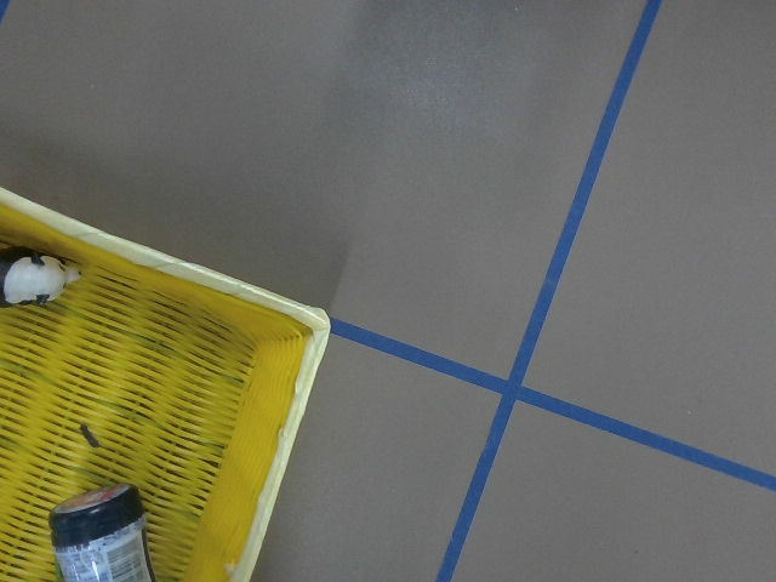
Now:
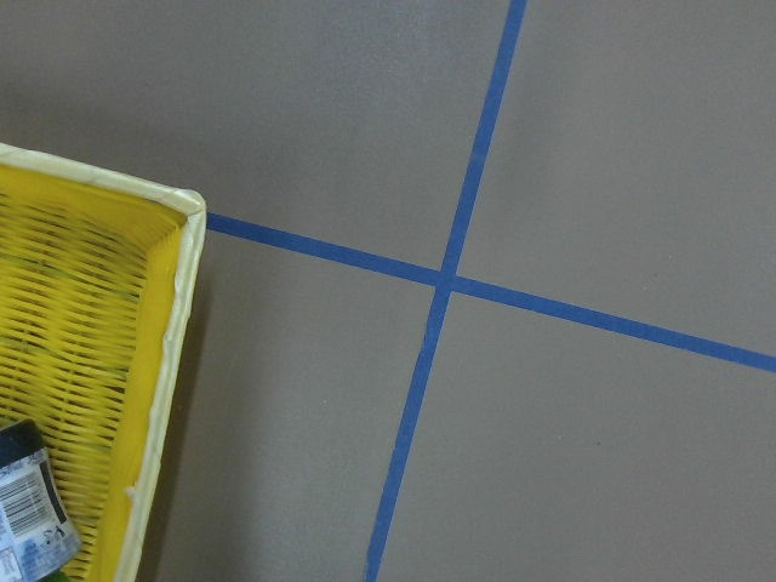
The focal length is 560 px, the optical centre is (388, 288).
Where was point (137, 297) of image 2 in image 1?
[242, 383]
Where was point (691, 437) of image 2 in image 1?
[721, 554]
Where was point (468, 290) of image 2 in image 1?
[533, 401]
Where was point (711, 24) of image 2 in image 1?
[764, 184]
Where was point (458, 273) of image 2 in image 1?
[525, 384]
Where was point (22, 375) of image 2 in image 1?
[127, 441]
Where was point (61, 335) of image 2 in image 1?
[168, 409]
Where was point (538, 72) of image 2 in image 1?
[610, 212]
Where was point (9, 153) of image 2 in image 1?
[169, 263]
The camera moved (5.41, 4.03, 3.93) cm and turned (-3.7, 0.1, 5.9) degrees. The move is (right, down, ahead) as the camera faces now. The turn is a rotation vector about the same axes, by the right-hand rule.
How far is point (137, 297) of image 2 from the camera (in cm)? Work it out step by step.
Same point in image 1: (242, 383)
Lens distortion: small
Without the rotation = (242, 383) rotated by (3.7, -0.1, -5.9) degrees = (251, 361)
Parallax in x = 251 - 137 = 114 px
Pixels from centre = 251 - 388 = -137 px
Depth = (focal length · move right - pixels from centre · move ahead) / parallax = (560 · 5.41 - (-137) · 3.93) / 114 = (3029.6 - (-538.41)) / 114 = 3568.01 / 114 = 31.3 cm
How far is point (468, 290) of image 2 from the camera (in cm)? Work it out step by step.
Same point in image 1: (533, 401)
Lens distortion: small
Without the rotation = (533, 401) rotated by (3.7, -0.1, -5.9) degrees = (539, 349)
Parallax in x = 539 - 468 = 71 px
Pixels from centre = 539 - 388 = 151 px
Depth = (focal length · move right - pixels from centre · move ahead) / parallax = (560 · 5.41 - 151 · 3.93) / 71 = (3029.6 - 593.43) / 71 = 2436.17 / 71 = 34.3 cm
